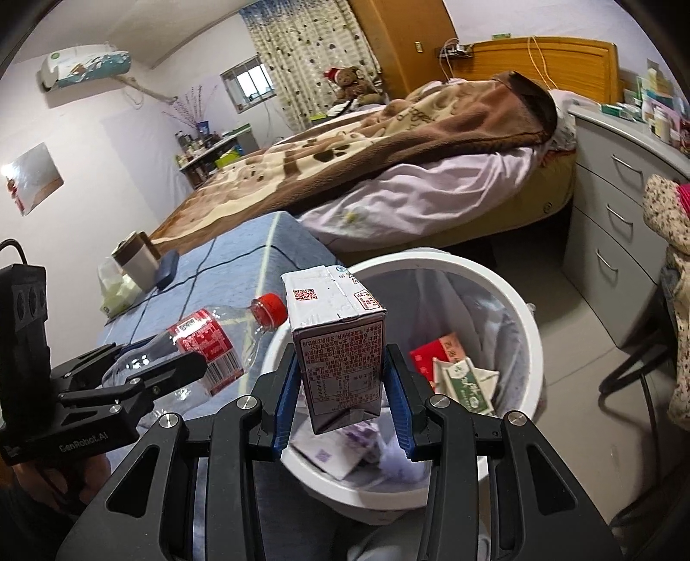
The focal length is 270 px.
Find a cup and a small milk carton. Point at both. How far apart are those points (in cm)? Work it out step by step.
Cup: at (137, 259), depth ≈ 48.4 cm
Small milk carton: at (340, 345), depth ≈ 9.8 cm
Difference across the image ≈ 47.1 cm
Depth difference = 48.4 − 9.8 = 38.6 cm
Straight-line distance = √(difference across the image² + depth difference²) = √(47.1² + 38.6²) = 60.9 cm
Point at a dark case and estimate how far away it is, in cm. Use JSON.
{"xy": [167, 263], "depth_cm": 52.9}
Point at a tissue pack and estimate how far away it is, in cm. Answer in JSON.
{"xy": [116, 294], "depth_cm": 49.5}
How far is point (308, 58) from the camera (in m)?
1.85
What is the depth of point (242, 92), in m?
2.10
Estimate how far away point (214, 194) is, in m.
1.15
